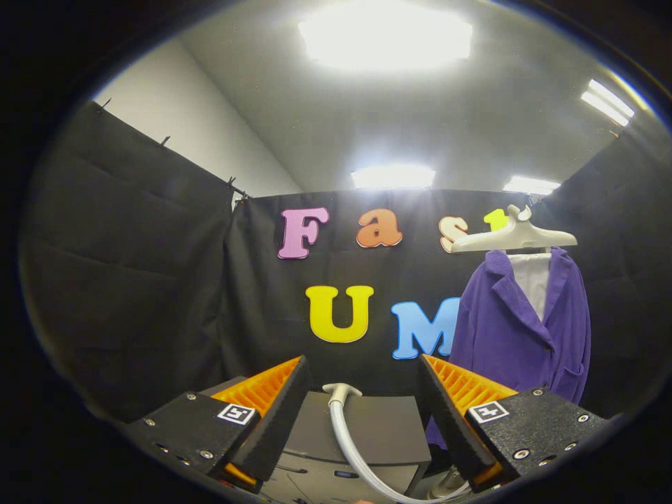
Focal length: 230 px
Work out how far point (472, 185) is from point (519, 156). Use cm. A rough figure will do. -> 95 centimeters.
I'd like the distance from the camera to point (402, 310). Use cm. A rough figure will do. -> 95 centimeters.
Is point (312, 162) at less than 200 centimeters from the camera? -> No.
